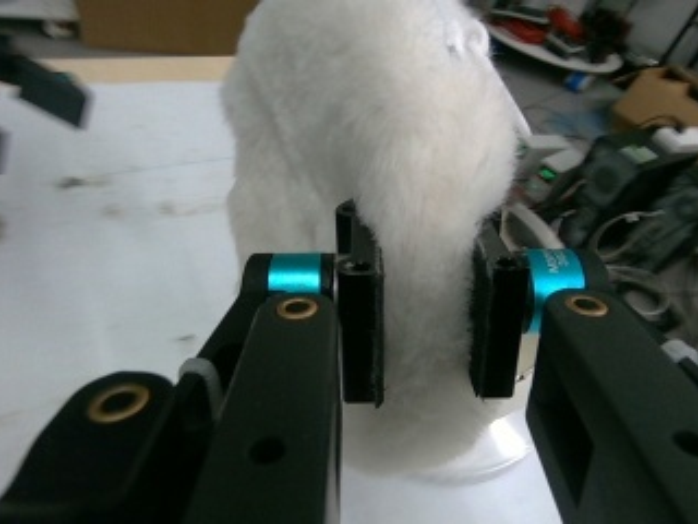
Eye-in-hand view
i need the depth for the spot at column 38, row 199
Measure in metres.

0.349 m

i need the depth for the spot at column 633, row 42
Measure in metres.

2.668 m

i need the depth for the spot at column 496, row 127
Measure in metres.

0.114 m

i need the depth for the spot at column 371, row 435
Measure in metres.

0.121 m

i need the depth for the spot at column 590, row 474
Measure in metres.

0.060 m

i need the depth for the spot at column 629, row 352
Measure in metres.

0.063 m

